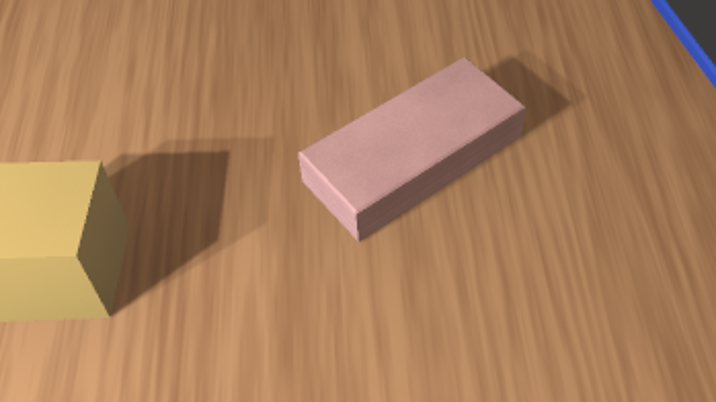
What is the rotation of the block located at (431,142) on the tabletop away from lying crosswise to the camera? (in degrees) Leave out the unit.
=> 36
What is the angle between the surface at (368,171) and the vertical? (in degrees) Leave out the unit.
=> 90
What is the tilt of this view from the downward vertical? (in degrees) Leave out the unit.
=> 37
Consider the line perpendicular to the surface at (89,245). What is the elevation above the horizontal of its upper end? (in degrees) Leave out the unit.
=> 2
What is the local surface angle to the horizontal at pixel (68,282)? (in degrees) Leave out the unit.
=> 90
